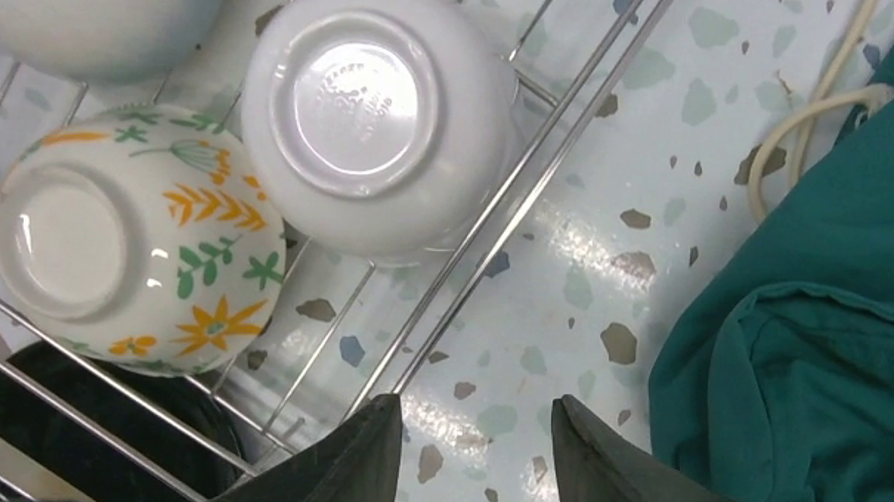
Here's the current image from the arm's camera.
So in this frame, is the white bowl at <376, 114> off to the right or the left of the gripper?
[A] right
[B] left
[B]
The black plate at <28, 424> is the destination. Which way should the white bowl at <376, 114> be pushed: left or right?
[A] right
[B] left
[B]
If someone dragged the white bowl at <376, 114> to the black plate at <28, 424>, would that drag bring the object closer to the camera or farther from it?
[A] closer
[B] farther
[B]
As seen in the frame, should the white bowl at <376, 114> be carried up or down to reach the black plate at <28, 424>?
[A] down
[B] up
[A]
